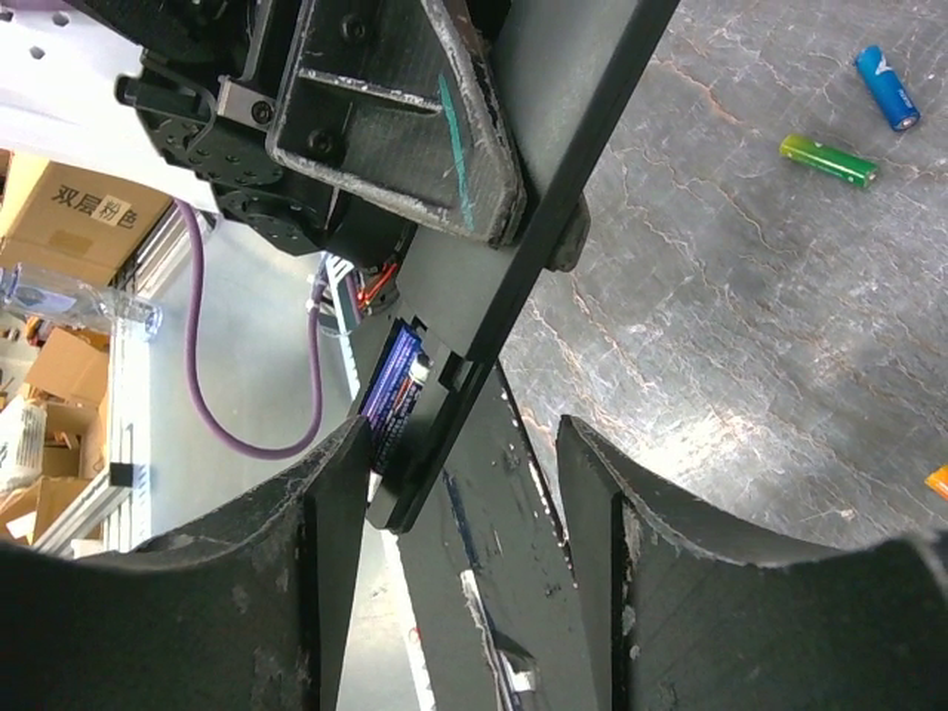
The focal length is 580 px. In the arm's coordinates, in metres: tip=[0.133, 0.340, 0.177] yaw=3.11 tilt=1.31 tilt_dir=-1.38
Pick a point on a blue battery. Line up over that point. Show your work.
Blue battery: at (890, 95)
Where the gripper would land: (462, 427)
Error right in the picture ≈ 0.115 m
Error up in the picture ≈ 0.154 m
Picture right, in the arm's axes = (cos(yaw), sin(yaw)) = (cos(3.11), sin(3.11)) = (-1.000, 0.032)
Picture up, in the arm's axes = (-sin(yaw), cos(yaw)) = (-0.032, -1.000)
Move = error right × picture right + error up × picture up = 0.115 × (-1.000, 0.032) + 0.154 × (-0.032, -1.000) = (-0.120, -0.150) m
Target = tip + move = (0.133, 0.340) + (-0.120, -0.150) = (0.013, 0.190) m
Length of the move = √((-0.120)² + (-0.150)²) = 0.192 m
Lined up before the move (within 0.02 m)? 0.192 ≥ 0.02, so no
